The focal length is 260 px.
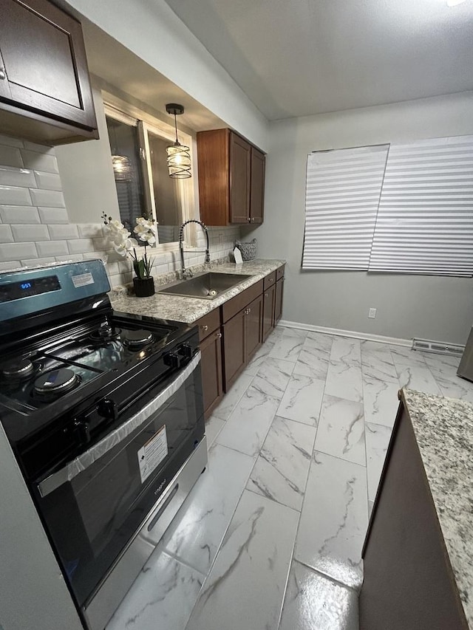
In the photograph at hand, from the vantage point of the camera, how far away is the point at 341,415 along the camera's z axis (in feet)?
6.50

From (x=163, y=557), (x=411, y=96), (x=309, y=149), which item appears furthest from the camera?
(x=309, y=149)

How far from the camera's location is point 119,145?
1.75 metres

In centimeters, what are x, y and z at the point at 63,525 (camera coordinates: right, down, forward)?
(-48, 59, 72)

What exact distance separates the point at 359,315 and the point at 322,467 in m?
2.09

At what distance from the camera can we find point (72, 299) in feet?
3.96

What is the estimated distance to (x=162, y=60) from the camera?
1.36m

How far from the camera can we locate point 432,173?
8.25 feet

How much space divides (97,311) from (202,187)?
1.71 m

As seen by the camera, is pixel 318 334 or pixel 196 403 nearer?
pixel 196 403

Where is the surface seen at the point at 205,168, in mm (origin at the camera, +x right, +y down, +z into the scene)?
(-287, -1376, 2398)

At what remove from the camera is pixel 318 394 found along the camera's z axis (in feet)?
7.26

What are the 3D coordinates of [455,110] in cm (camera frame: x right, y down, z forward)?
(199, -186, 233)

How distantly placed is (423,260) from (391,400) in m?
1.60

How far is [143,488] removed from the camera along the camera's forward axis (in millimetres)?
1011

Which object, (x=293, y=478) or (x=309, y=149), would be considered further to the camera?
(x=309, y=149)

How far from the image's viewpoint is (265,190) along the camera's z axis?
3.19m

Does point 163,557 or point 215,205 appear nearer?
point 163,557

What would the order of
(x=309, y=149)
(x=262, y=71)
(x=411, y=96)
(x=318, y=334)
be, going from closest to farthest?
(x=262, y=71) < (x=411, y=96) < (x=309, y=149) < (x=318, y=334)

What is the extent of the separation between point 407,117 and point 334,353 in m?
2.43

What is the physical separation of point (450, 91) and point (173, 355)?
3281 millimetres

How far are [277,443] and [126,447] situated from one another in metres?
1.15

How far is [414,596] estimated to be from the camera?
52 centimetres
